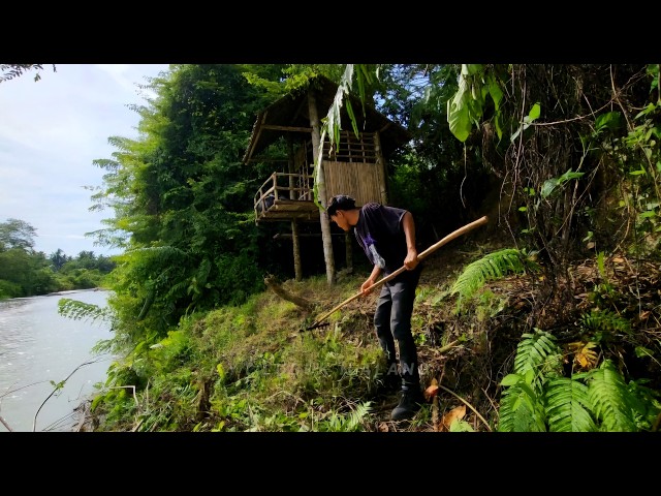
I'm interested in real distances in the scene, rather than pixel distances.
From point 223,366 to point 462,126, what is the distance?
5259 millimetres

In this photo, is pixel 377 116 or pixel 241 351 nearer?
pixel 241 351

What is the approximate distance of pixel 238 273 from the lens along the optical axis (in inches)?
426

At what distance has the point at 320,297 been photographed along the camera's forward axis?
7.76 m

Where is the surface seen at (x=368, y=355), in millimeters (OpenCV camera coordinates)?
(436, 1249, 3729)

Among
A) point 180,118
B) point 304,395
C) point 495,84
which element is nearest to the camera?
point 495,84

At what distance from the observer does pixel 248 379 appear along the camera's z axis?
4.82m

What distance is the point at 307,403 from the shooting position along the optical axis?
354 centimetres

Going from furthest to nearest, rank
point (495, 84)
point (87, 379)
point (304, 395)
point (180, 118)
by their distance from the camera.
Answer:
1. point (180, 118)
2. point (87, 379)
3. point (304, 395)
4. point (495, 84)

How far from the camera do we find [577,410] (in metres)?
1.70

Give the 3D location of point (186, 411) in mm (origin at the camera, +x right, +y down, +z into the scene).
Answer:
(-1848, 2100, 4133)

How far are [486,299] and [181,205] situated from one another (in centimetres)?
1163

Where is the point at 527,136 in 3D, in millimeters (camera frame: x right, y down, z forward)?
(1555, -878, 2547)

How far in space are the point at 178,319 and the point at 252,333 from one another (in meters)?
5.37

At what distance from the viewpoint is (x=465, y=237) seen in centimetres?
923

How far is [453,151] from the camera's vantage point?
9781 millimetres

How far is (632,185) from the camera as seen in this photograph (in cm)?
228

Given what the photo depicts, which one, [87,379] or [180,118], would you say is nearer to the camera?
[87,379]

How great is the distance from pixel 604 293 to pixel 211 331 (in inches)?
309

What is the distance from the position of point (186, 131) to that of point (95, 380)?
9083 mm

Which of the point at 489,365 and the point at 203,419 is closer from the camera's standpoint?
the point at 489,365

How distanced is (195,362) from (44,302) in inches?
363

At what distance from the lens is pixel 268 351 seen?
529 centimetres
